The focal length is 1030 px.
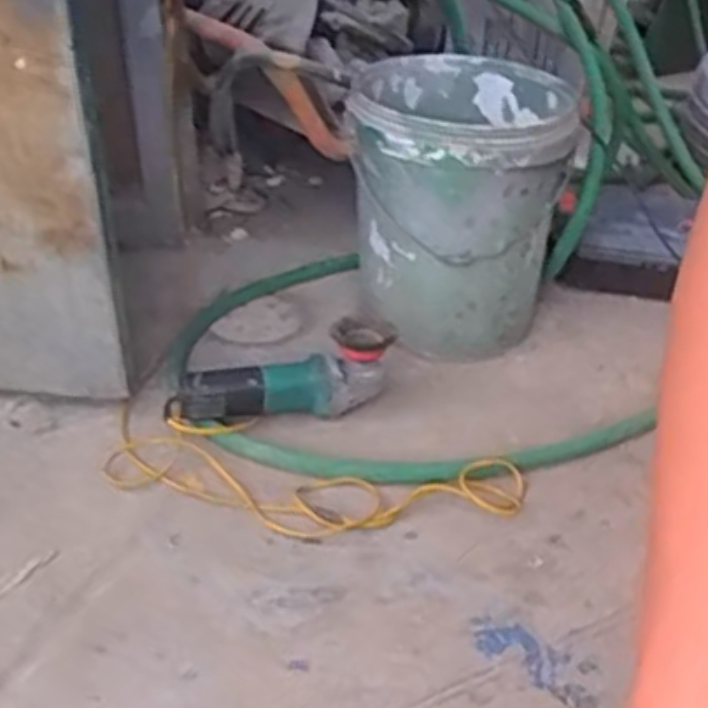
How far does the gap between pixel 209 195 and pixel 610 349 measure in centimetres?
78.1

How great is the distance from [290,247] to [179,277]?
19.6cm

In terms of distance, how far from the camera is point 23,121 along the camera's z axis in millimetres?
1169

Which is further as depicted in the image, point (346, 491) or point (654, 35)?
point (654, 35)

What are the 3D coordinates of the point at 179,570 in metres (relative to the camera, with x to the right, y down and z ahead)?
(-0.184, 0.231, 1.095)

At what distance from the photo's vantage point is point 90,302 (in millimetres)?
1269

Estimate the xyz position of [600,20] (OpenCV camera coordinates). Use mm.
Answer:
(491, -659, 2049)

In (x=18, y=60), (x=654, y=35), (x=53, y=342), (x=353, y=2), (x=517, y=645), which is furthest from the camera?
(x=654, y=35)

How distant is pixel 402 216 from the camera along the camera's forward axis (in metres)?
1.365

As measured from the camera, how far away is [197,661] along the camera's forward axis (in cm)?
98.9

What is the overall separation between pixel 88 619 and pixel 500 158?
0.721 meters

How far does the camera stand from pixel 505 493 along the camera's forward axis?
119.6 cm

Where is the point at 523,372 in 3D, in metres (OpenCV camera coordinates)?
(0.246, 0.028, 1.472)

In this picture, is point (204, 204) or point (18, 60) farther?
point (204, 204)

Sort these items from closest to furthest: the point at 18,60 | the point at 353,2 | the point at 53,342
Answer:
the point at 18,60 < the point at 53,342 < the point at 353,2

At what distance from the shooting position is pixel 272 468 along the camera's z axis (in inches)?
48.34

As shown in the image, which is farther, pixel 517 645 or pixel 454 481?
pixel 454 481

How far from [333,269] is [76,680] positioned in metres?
0.880

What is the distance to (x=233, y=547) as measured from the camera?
44.20 inches

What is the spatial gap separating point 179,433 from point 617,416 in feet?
1.828

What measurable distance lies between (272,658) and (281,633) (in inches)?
1.24

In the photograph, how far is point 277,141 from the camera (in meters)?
2.044

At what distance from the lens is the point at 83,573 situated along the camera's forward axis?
1092 millimetres
